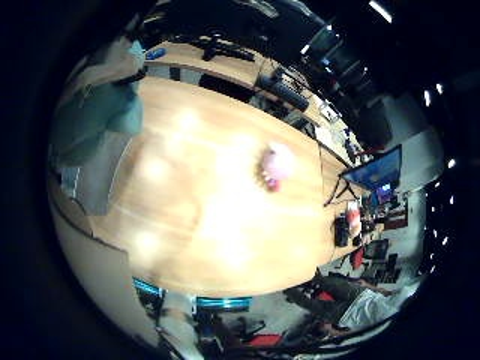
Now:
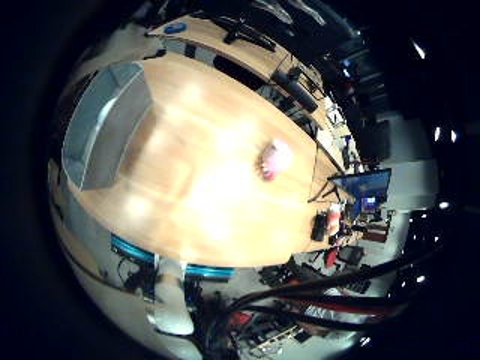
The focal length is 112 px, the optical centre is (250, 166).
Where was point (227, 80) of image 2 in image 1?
[213, 95]
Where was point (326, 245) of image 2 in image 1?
[351, 248]
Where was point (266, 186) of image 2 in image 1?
[274, 198]
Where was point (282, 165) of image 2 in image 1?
[287, 171]
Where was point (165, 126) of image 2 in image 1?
[156, 150]
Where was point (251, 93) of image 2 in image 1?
[240, 104]
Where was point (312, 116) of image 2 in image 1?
[306, 114]
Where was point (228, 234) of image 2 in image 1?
[240, 260]
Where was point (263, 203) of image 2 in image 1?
[274, 218]
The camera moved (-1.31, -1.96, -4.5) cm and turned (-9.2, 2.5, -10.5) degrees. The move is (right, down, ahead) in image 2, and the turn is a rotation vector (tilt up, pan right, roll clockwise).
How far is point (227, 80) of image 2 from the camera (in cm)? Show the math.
Match in image 1: (213, 95)
Lens distortion: too large to triangulate
Estimated depth ≈ 41.0 cm
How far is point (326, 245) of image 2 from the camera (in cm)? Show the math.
Match in image 1: (351, 248)
Lens distortion: too large to triangulate
Estimated depth ≈ 78.1 cm
